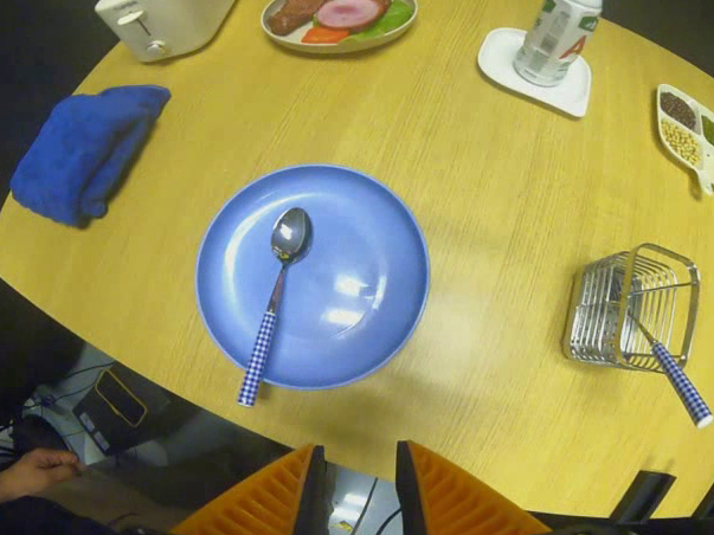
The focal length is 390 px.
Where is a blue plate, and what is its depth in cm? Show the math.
Position in the image: (359, 281)
Edge pixels: (197, 276), (428, 276)
Size in pixels = 428 − 197 = 231 px
True size ≈ 20.7 cm
Depth = focal length × true size ÷ size in pixels = 390 × 20.7 ÷ 231 = 34.9 cm
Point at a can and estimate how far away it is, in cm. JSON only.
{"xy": [553, 44], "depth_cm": 28.0}
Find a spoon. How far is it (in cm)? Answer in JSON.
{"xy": [290, 231], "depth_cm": 33.9}
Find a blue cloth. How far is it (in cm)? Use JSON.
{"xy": [96, 127], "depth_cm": 31.0}
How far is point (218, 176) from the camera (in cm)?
37.2
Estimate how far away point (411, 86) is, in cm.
37.6
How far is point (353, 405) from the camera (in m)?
0.34
